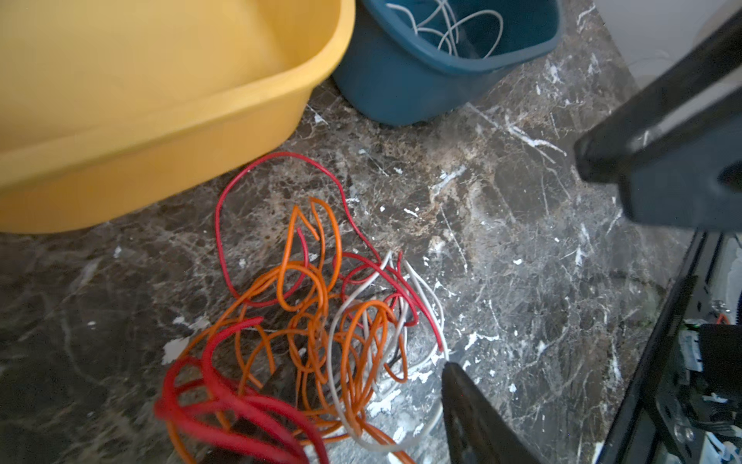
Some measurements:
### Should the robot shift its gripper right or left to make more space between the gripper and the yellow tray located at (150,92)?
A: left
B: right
B

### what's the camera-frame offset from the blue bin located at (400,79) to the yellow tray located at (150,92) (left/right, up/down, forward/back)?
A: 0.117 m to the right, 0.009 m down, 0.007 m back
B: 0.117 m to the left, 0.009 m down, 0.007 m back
B

